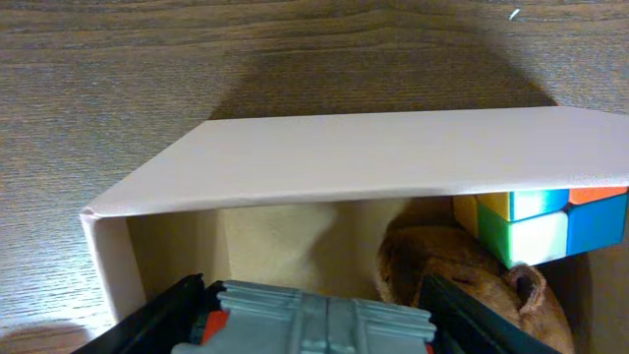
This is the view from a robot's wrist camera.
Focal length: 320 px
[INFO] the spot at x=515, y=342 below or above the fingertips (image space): Below
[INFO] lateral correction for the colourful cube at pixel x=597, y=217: Right
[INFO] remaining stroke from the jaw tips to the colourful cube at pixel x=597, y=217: 38mm
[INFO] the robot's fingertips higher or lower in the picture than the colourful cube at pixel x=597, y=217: Lower
